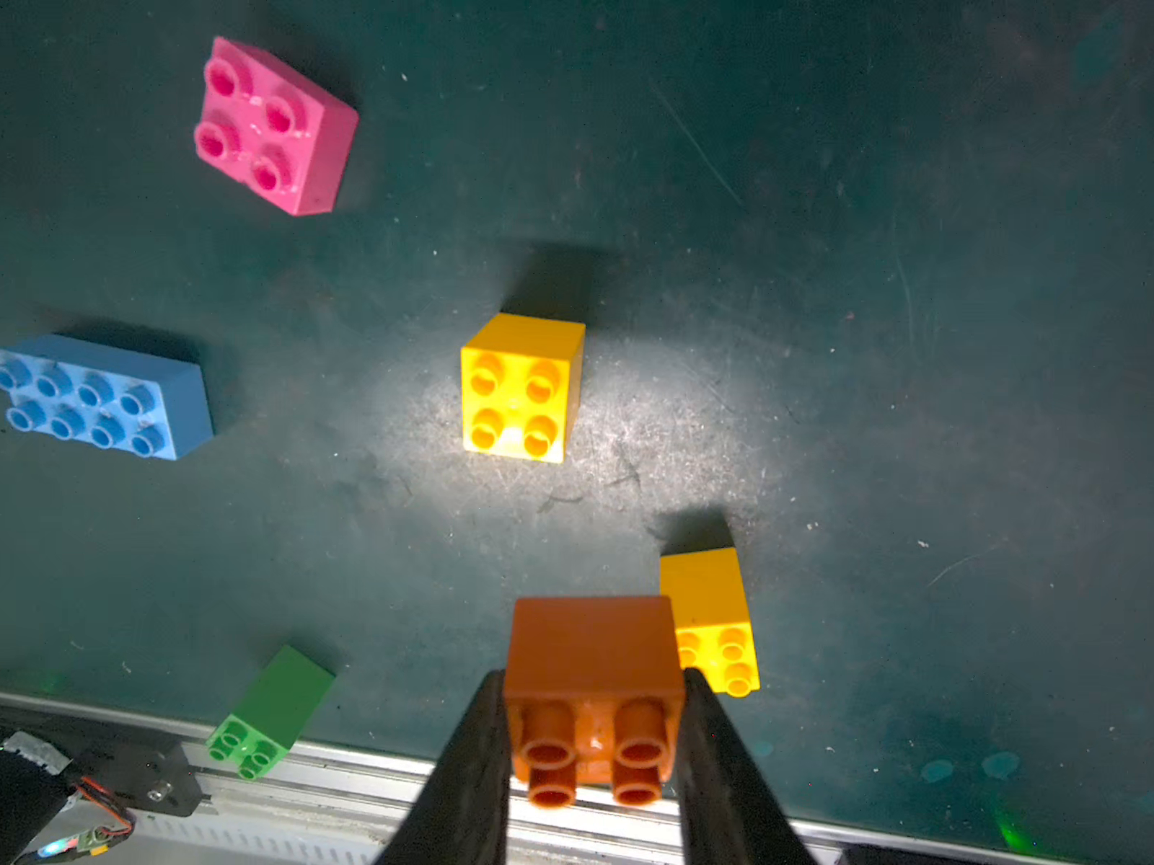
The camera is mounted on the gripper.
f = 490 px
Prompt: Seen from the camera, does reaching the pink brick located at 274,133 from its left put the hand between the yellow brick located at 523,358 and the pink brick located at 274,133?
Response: no

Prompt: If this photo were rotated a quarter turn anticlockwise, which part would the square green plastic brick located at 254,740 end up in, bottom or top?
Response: bottom

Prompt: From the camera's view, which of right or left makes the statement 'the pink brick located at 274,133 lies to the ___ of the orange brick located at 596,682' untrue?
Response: right

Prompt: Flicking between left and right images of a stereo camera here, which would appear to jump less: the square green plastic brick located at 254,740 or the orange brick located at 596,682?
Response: the square green plastic brick

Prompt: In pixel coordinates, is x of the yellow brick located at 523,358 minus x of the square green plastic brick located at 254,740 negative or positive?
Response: positive

